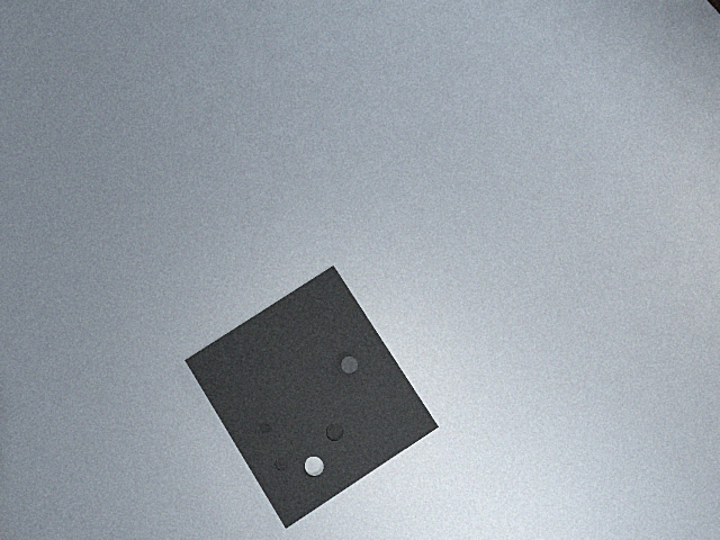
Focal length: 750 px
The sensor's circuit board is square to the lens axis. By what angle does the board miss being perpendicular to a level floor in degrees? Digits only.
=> 80
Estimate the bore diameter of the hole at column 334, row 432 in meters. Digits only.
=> 0.012
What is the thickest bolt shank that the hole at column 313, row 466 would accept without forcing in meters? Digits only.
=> 0.013
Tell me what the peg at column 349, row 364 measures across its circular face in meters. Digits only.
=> 0.011
